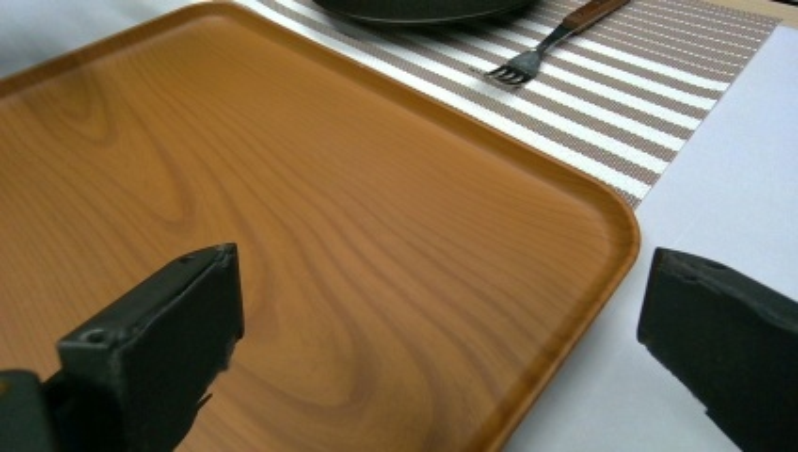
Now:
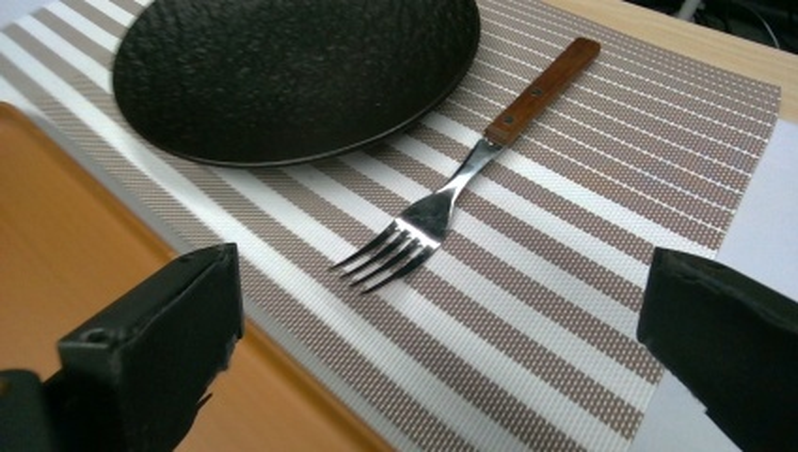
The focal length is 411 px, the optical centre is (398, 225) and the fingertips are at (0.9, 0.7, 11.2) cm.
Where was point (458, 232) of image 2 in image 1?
[545, 73]
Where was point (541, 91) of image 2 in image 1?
[601, 3]
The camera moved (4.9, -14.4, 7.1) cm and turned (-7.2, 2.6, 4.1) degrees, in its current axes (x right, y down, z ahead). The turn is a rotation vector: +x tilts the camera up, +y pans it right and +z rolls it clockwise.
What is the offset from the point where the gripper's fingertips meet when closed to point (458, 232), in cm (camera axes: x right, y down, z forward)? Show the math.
Match in image 1: (545, 73)
Lens distortion: small
With the camera's turn undone = (545, 73) rotated by (7.2, -2.6, -4.1) degrees = (519, 4)
Disparity in y = 4 - 232 = -228 px
Pixels from centre = 4 - 225 = -221 px
Depth = (focal length * move down - pixels from centre * move ahead) / disparity = (411 * (-14.4) - (-221) * 7.1) / (-228) = (-5918.4 - (-1569.1)) / (-228) = -4349.3 / (-228) = 19.1 cm
Right of the camera = (x - centre x) * depth / focal length = (458 - 398) * 19.1 / 411 = 2.8 cm
Down from the camera = (y - centre y) * depth / focal length = (232 - 225) * 19.1 / 411 = 0.3 cm
From the fingertips = (right, down, depth) - fingertips = (2.8, 0.3, 19.1) - (0.9, 0.7, 11.2) = (1.9, -0.4, 7.9) cm
Between the fingers? no
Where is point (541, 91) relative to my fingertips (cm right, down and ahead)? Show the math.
Match in image 1: (601, 3)
Lens distortion: small
With the camera's turn undone = (601, 3) rotated by (7.2, -2.6, -4.1) degrees = (575, -78)
Disparity in y = -78 - 91 = -169 px
Pixels from centre = -78 - 225 = -303 px
Depth = (focal length * move down - pixels from centre * move ahead) / disparity = (411 * (-14.4) - (-303) * 7.1) / (-169) = (-5918.4 - (-2151.3)) / (-169) = -3767.1 / (-169) = 22.3 cm
Right of the camera = (x - centre x) * depth / focal length = (541 - 398) * 22.3 / 411 = 7.8 cm
Down from the camera = (y - centre y) * depth / focal length = (91 - 225) * 22.3 / 411 = -7.3 cm
From the fingertips = (right, down, depth) - fingertips = (7.8, -7.3, 22.3) - (0.9, 0.7, 11.2) = (6.9, -8.0, 11.1) cm
Between the fingers? no
